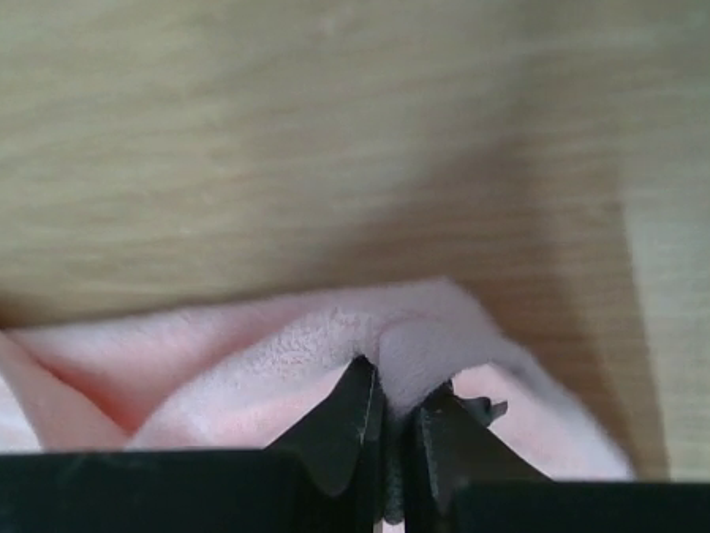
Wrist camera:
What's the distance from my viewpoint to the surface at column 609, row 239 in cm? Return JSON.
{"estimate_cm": 18.2}
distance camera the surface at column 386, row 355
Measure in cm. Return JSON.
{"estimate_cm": 12.9}
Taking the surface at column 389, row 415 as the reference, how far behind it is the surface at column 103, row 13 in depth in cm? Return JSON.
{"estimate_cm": 12.4}
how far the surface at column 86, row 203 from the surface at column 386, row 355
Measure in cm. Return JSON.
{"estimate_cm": 19.2}
